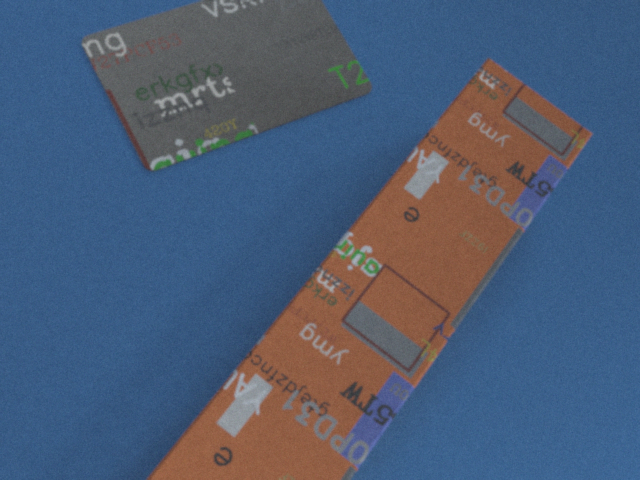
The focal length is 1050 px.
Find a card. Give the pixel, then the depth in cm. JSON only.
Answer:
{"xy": [222, 73], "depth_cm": 35.3}

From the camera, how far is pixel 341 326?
278 millimetres

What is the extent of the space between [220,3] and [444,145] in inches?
4.14

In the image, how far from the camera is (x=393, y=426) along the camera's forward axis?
1.038ft

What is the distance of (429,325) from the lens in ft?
0.932

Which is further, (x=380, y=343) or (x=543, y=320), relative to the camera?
(x=543, y=320)

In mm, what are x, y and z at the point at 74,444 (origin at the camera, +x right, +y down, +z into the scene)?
(-69, 57, 294)

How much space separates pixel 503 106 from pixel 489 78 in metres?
0.010

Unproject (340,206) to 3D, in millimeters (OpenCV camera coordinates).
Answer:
(7, -11, 343)

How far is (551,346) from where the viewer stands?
339 mm

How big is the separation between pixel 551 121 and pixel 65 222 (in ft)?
0.498

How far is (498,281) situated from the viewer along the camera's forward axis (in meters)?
0.345

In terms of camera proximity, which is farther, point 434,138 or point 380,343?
point 434,138

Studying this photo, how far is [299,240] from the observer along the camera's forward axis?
1.098 ft

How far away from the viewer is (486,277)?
294 mm

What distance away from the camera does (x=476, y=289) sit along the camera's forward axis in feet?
0.957

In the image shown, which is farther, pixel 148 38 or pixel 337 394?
pixel 148 38

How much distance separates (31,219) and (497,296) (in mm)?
150
